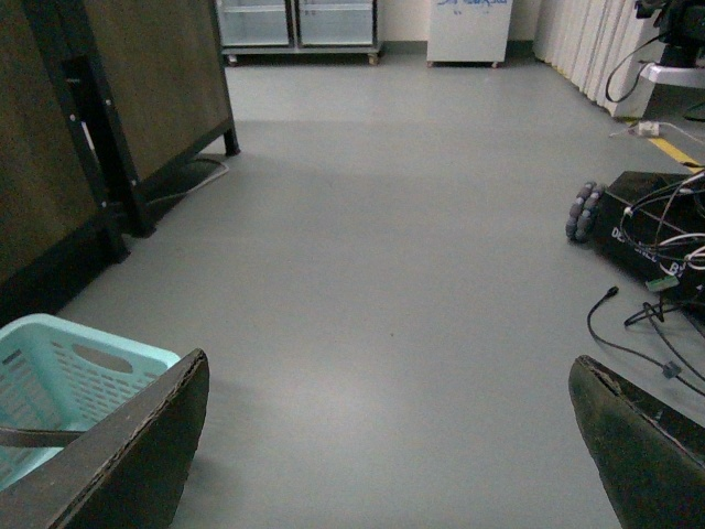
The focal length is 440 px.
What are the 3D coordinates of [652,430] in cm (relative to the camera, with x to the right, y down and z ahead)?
(5.2, 2.8, 7.5)

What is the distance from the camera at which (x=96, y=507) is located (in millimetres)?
63

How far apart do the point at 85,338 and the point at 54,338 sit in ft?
0.205

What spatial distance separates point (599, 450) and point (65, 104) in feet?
3.696

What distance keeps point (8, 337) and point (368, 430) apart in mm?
522

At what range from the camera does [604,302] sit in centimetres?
95.9

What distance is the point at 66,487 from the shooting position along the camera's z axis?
6.1 centimetres

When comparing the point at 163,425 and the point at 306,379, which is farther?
the point at 306,379

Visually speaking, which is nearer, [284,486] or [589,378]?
[589,378]

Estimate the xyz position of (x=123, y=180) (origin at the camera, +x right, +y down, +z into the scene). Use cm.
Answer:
(-57.6, -22.6, 109.7)

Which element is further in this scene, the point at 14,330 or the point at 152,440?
the point at 14,330

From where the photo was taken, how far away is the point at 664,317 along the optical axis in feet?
2.975

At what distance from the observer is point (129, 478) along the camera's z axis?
0.228 feet

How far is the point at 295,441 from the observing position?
2.234 feet

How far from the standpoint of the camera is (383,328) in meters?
0.889

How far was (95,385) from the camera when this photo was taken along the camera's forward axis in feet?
2.022

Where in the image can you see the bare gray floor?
(397, 254)

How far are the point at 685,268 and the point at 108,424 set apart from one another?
3.432 ft
